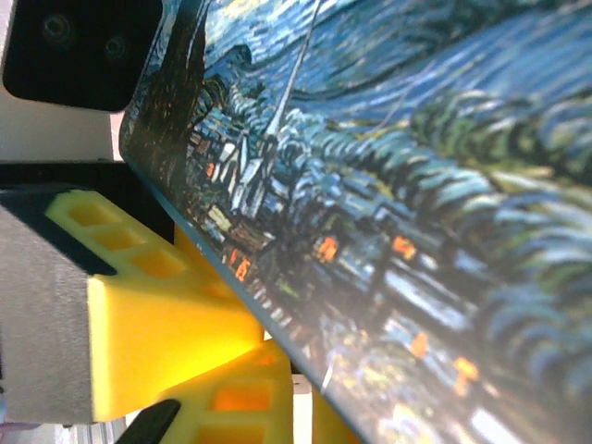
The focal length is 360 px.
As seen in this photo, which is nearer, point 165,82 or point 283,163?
point 283,163

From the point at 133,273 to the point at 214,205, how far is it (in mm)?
23

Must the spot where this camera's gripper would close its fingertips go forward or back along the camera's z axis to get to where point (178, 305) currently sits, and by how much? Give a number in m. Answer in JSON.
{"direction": "back", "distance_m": 0.018}

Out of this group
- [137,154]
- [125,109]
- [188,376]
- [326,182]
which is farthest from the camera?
[125,109]

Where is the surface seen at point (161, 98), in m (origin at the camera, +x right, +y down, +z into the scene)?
(-0.037, -0.035, 0.098)

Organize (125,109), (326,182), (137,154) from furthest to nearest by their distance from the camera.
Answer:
(125,109) > (137,154) > (326,182)

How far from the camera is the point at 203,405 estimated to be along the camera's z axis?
2.49 inches

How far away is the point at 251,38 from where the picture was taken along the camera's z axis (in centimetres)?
7.0

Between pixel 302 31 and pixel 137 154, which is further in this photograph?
pixel 137 154

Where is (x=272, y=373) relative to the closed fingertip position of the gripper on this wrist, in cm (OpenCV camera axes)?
(-0.6, -0.5, -2.0)

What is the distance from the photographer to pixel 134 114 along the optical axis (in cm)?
11.2

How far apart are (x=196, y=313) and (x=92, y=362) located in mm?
23

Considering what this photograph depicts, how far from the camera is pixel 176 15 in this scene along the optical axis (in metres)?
0.097

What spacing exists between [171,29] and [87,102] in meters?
0.040

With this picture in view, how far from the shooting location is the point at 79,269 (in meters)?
0.072

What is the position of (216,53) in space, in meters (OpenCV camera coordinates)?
(-0.018, -0.038, 0.079)

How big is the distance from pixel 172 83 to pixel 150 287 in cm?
5.3

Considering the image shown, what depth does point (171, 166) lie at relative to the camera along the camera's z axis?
90 mm

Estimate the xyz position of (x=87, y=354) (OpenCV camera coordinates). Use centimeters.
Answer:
(-4.3, 2.7, 7.4)

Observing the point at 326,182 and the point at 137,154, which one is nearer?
the point at 326,182

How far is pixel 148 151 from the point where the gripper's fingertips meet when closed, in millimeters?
71

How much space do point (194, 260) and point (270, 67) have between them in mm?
53

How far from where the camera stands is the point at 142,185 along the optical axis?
0.139 meters

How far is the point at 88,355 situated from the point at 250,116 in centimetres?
5.9

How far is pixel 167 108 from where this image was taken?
0.095m

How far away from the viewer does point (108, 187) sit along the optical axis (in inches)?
5.03
